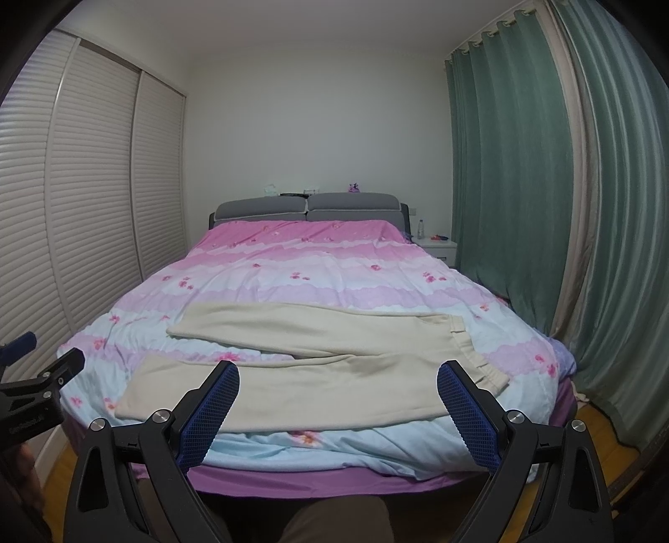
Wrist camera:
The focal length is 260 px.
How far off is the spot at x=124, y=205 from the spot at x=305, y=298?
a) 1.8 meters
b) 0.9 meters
a
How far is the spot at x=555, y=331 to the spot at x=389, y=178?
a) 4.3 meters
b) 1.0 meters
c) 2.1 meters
c
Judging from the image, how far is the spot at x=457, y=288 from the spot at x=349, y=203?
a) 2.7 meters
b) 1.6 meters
b
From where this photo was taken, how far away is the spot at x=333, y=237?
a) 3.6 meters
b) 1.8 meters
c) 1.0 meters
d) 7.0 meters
b
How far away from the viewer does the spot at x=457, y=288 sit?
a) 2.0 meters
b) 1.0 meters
b
